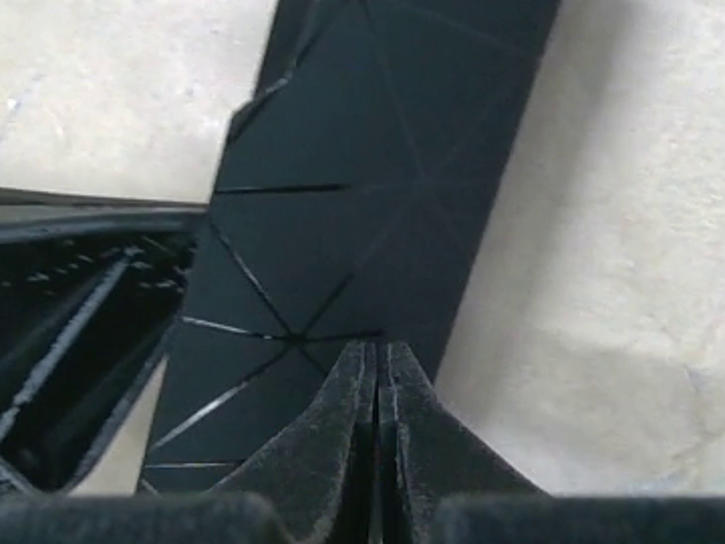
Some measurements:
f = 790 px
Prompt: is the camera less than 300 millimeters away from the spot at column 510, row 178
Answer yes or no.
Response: yes

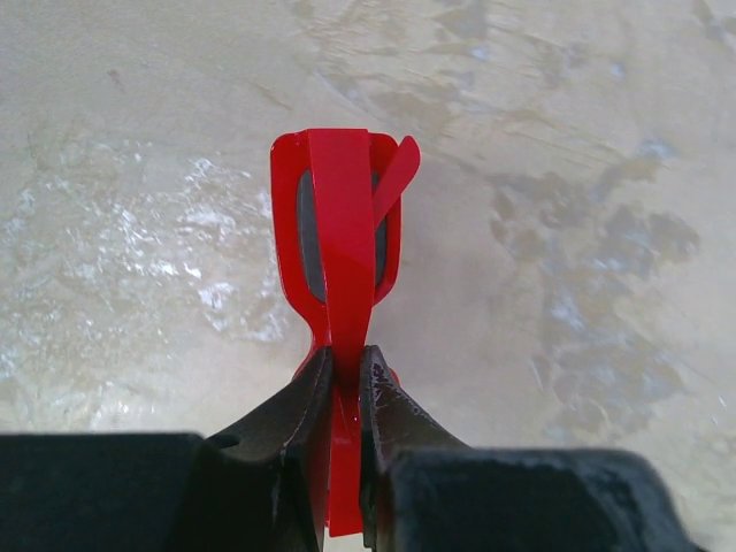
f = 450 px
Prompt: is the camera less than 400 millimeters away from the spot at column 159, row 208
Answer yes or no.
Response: yes

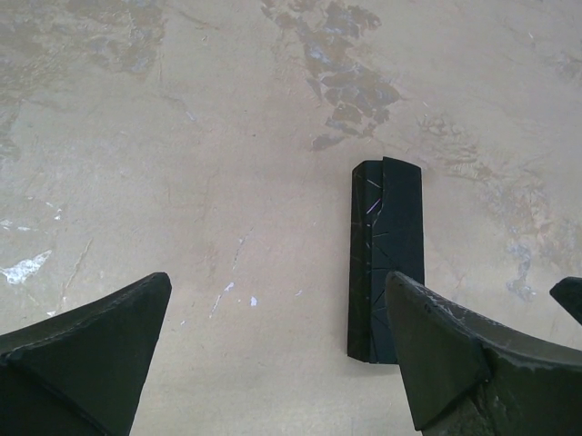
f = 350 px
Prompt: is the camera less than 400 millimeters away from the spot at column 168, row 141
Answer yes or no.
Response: yes

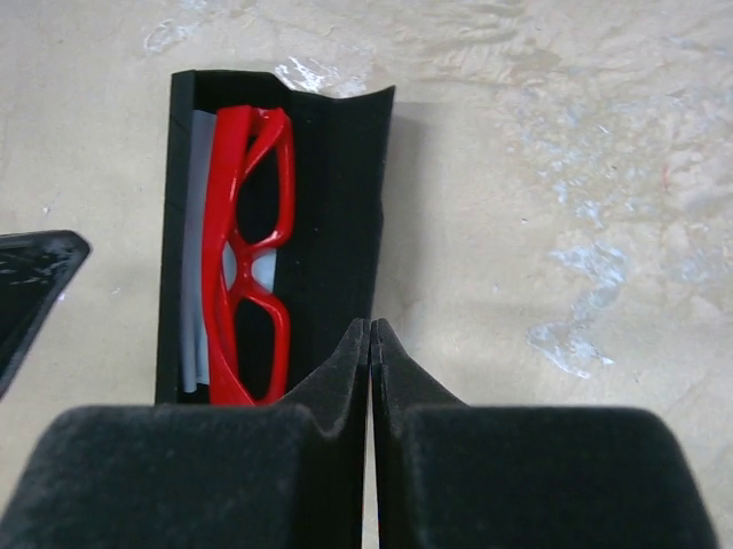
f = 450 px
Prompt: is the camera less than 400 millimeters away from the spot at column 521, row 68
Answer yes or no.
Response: yes

